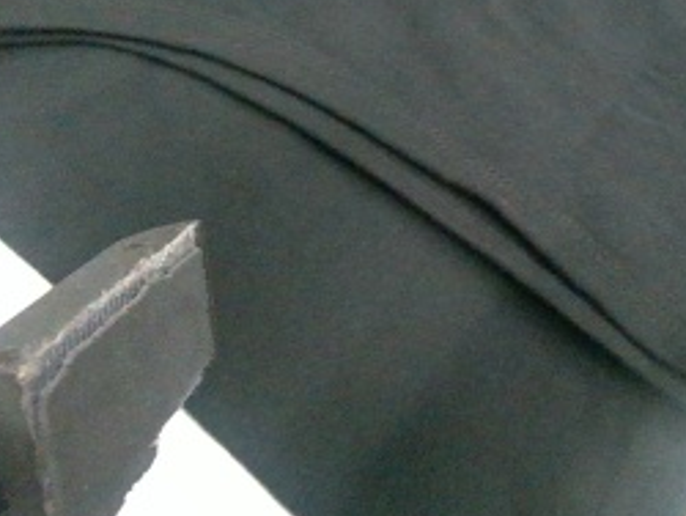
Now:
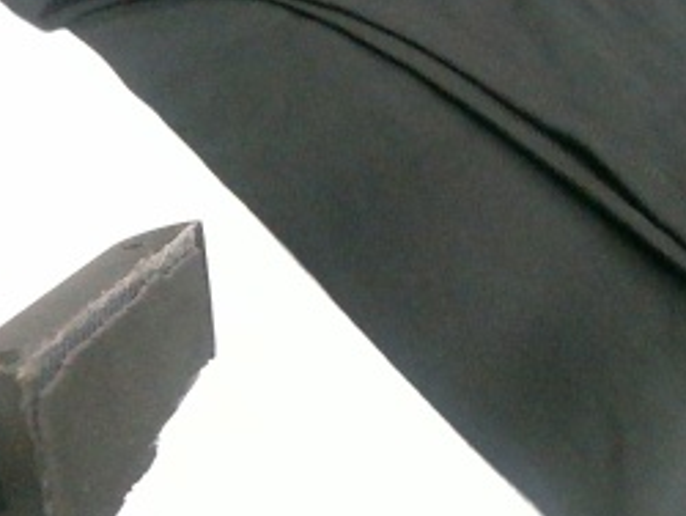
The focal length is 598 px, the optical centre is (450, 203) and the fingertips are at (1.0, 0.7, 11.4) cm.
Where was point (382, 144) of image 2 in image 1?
[256, 219]
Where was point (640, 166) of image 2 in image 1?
[552, 215]
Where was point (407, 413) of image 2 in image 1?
out of view
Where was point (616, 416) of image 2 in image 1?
[524, 511]
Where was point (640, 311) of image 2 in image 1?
[552, 389]
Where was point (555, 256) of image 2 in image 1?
[452, 326]
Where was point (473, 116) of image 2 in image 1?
[362, 174]
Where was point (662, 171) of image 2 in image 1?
[576, 219]
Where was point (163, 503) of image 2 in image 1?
out of view
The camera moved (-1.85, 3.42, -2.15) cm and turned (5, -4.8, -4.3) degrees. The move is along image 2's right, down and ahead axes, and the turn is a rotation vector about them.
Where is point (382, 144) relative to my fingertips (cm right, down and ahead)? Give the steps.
Match in image 1: (256, 219)
Lens distortion: small
Corrected for the turn = (256, 219) rotated by (-5, 4.8, 4.3) degrees = (307, 258)
Parallax in y = 258 - 144 = 114 px
Pixels from centre = 258 - 203 = 55 px
Depth = (focal length * move down - pixels from centre * move ahead) / parallax = (598 * 3.42 - 55 * (-2.15)) / 114 = (2045.16 - (-118.25)) / 114 = 2163.41 / 114 = 19.0 cm
Right of the camera = (x - centre x) * depth / focal length = (382 - 450) * 19.0 / 598 = -2.2 cm
Down from the camera = (y - centre y) * depth / focal length = (144 - 203) * 19.0 / 598 = -1.9 cm
Offset = (right, down, depth) - fingertips = (-2.2, -1.9, 19.0) - (1.0, 0.7, 11.4) = (-3.2, -2.6, 7.6) cm
Between the fingers? no
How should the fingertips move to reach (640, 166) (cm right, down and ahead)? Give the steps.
Match in image 1: (552, 215)
Lens distortion: small
Corrected for the turn = (552, 215) rotated by (-5, 4.8, 4.3) degrees = (602, 278)
Parallax in y = 278 - 166 = 112 px
Pixels from centre = 278 - 203 = 75 px
Depth = (focal length * move down - pixels from centre * move ahead) / parallax = (598 * 3.42 - 75 * (-2.15)) / 112 = (2045.16 - (-161.25)) / 112 = 2206.41 / 112 = 19.7 cm
Right of the camera = (x - centre x) * depth / focal length = (640 - 450) * 19.7 / 598 = 6.3 cm
Down from the camera = (y - centre y) * depth / focal length = (166 - 203) * 19.7 / 598 = -1.2 cm
Offset = (right, down, depth) - fingertips = (6.3, -1.2, 19.7) - (1.0, 0.7, 11.4) = (5.3, -1.9, 8.3) cm
Between the fingers? no
